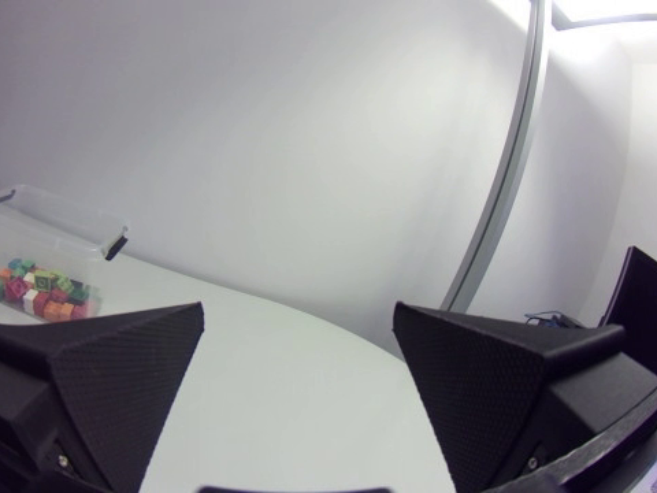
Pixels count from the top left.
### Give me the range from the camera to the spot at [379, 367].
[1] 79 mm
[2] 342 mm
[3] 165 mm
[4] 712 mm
4

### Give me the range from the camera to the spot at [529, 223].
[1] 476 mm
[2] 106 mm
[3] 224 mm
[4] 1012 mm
4

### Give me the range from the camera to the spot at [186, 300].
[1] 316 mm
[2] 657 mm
2

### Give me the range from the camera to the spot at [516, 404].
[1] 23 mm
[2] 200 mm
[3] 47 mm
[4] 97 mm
3

